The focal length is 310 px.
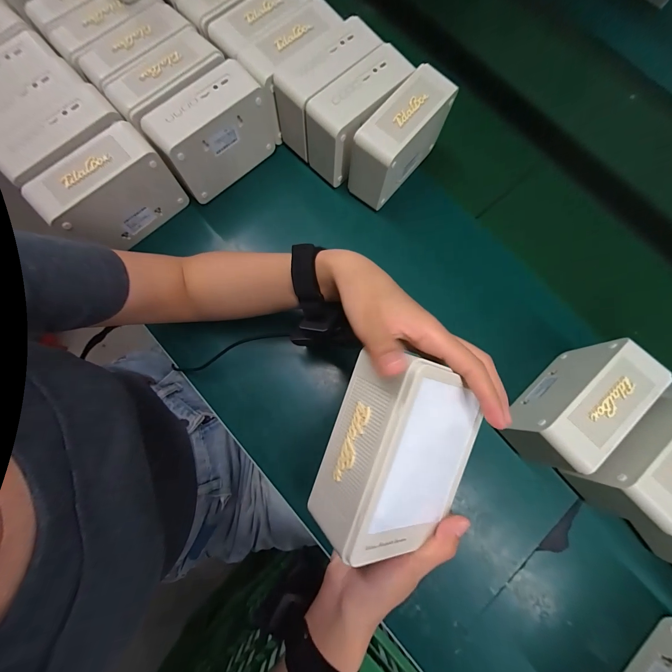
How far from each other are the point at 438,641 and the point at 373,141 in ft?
1.808

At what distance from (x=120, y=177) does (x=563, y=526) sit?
643 millimetres

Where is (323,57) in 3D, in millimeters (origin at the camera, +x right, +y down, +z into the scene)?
(-15, -332, 371)

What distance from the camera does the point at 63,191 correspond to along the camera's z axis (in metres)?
0.329

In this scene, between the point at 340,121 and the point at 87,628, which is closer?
the point at 87,628

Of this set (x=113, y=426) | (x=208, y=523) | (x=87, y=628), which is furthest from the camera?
(x=208, y=523)

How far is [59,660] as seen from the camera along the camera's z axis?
166 millimetres

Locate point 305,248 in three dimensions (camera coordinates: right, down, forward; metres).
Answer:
(-0.026, -0.075, 0.267)

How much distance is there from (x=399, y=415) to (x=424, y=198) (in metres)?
0.386

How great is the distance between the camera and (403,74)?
36.8 cm

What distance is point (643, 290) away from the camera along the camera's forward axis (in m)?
0.455

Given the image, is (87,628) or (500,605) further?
(500,605)

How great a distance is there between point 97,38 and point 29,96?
10.7cm

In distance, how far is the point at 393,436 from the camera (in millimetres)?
195

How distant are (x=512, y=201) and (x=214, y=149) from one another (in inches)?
16.83

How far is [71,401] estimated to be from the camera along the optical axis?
225 millimetres

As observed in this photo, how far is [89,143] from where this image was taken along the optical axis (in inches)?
13.28

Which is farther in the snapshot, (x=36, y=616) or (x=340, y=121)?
(x=340, y=121)

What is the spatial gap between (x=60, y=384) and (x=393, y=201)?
0.430m

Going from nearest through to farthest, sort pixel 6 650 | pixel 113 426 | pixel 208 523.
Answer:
1. pixel 6 650
2. pixel 113 426
3. pixel 208 523

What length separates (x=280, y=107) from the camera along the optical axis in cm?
39.9

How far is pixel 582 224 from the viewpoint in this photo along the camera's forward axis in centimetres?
47.4

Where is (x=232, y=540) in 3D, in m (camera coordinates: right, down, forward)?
(-0.157, 0.309, 0.471)
